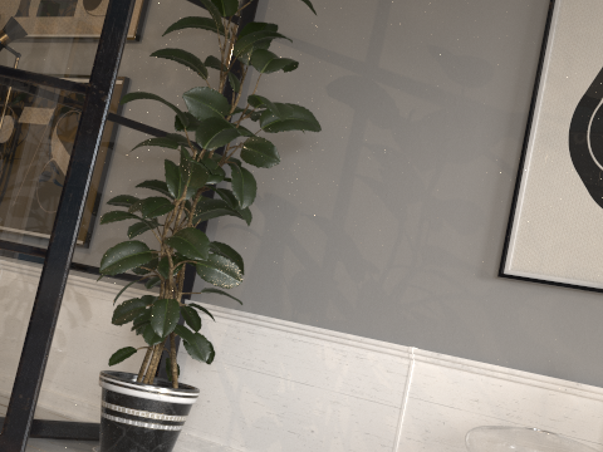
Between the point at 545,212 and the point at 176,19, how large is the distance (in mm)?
1745

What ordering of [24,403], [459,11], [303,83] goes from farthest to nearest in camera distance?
[303,83] > [459,11] > [24,403]

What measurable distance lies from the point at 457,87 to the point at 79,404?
187cm

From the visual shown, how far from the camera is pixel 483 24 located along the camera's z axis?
3988mm

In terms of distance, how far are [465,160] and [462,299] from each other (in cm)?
50

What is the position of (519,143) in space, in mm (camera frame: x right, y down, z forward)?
(753, -284, 3788)

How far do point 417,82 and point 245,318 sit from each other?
45.5 inches

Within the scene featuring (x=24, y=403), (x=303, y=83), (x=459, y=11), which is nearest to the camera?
(x=24, y=403)

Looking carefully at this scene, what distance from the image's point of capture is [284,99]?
4568 mm

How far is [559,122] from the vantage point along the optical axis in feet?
12.1

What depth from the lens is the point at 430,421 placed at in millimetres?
3810

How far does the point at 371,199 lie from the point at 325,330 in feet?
1.70

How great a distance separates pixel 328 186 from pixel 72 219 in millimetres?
1053

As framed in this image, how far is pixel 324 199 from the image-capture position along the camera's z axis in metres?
4.32

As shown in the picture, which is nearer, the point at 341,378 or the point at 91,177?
the point at 91,177

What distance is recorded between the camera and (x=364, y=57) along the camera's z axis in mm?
4330

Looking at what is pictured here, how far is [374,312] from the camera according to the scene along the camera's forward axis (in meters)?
4.06

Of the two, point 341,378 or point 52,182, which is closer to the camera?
point 52,182

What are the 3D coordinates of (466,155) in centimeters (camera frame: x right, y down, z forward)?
(59, -25, 393)

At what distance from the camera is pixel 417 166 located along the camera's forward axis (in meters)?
4.06

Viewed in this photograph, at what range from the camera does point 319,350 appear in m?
4.18

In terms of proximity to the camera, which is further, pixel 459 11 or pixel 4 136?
pixel 459 11

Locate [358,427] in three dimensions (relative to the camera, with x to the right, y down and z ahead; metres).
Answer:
(0.21, 0.72, 4.00)
